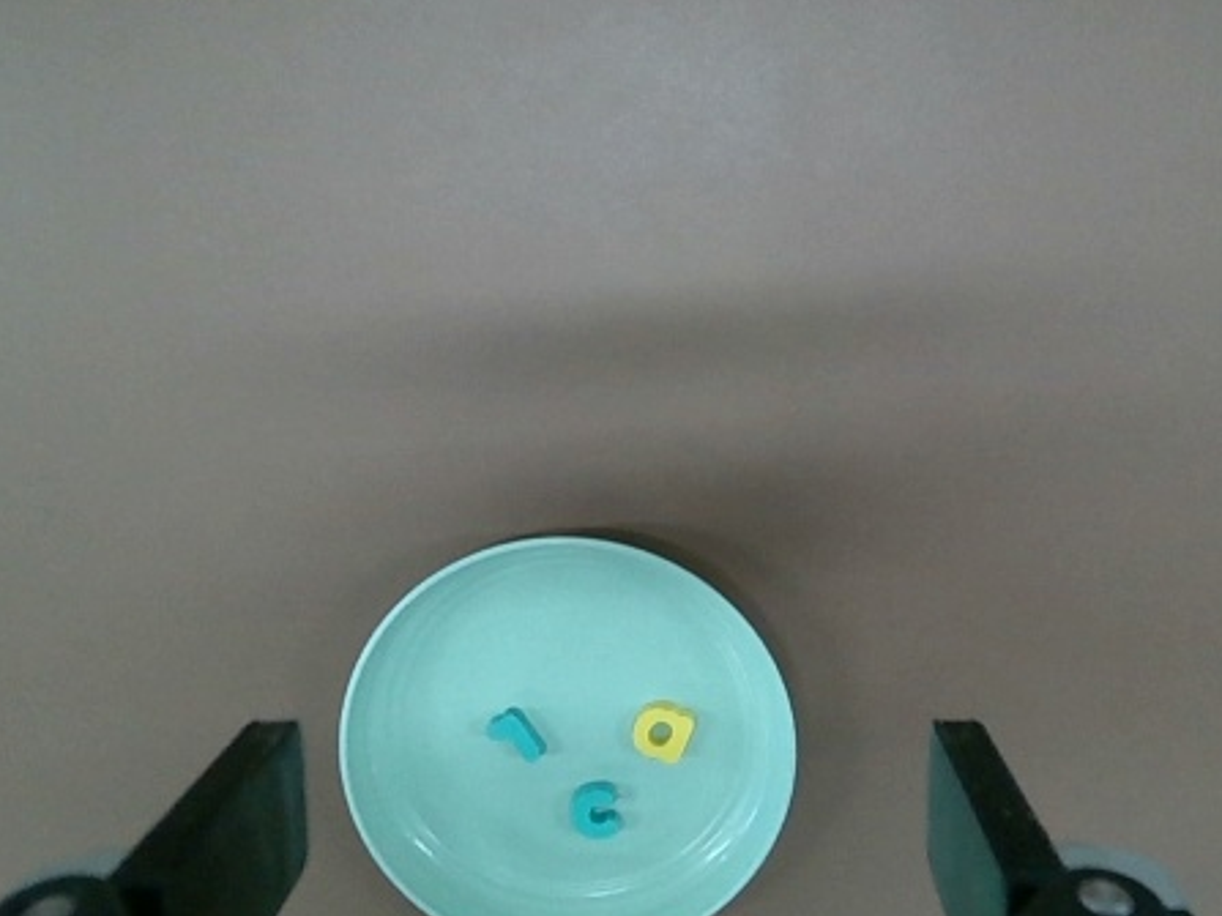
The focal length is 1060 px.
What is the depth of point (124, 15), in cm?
43.8
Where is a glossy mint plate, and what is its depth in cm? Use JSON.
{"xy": [572, 632], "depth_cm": 47.1}
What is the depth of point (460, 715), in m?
0.476
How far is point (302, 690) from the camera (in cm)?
48.0
